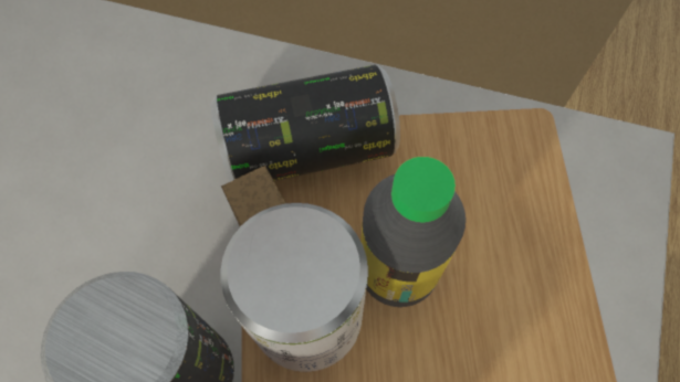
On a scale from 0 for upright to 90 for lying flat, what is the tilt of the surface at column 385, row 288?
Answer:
0 deg
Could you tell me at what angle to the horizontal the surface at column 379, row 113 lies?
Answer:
34 deg
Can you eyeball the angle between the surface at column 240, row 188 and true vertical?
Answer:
90 deg
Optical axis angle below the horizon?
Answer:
64 deg
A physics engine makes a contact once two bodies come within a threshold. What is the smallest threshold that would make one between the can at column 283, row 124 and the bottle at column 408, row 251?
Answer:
1.8 in
